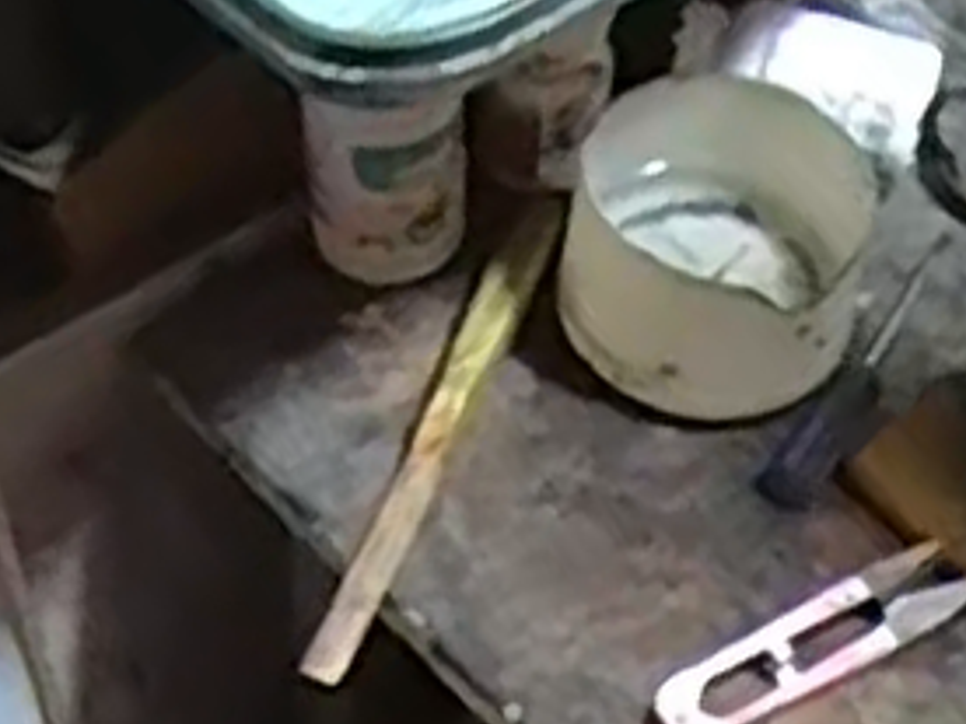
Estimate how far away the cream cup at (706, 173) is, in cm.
62.3
